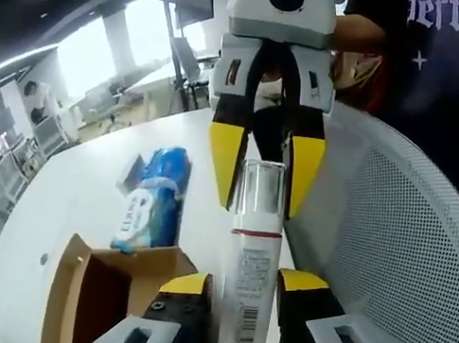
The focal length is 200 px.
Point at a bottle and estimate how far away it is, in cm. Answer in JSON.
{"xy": [255, 235], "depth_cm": 9.9}
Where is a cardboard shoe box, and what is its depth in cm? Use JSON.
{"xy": [102, 286], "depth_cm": 22.2}
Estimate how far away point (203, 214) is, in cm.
38.5
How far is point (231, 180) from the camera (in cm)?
11.1
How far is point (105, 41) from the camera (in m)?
3.087
